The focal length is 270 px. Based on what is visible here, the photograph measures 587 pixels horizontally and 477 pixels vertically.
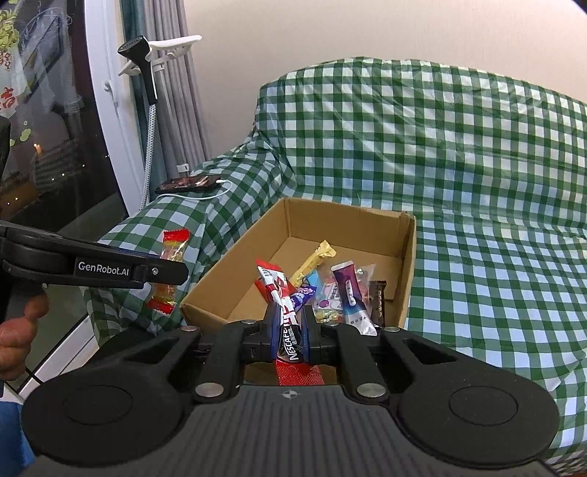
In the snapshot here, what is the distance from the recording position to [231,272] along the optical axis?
1.492ft

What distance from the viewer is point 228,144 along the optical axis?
1.162 meters

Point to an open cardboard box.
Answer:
(408, 257)

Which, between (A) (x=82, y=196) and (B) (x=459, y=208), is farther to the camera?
(A) (x=82, y=196)

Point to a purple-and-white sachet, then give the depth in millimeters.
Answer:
[352, 297], 410 millimeters

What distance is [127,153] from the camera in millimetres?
1048

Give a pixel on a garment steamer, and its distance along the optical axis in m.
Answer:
(141,62), 0.653 m

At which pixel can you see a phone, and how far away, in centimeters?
[187,183], 61.5 centimeters

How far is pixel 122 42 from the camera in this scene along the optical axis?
73.2cm

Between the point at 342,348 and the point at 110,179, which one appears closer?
the point at 342,348

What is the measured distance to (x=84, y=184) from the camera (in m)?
1.046

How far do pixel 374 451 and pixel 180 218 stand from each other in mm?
553

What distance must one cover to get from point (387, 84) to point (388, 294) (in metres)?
0.581

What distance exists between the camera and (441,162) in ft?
2.182

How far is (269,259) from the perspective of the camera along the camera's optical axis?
573mm

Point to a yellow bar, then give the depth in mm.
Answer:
(316, 260), 500 mm

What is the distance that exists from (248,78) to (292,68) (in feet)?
0.637

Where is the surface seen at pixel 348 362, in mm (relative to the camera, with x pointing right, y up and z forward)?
(16, -32, 69)

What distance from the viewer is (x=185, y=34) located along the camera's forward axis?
34.27 inches

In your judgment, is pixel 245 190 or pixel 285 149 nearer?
pixel 245 190

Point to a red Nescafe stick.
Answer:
(279,293)

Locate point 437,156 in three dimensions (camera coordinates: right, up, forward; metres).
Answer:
(0.412, 0.250, 0.664)

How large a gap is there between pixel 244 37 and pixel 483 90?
88.2 centimetres
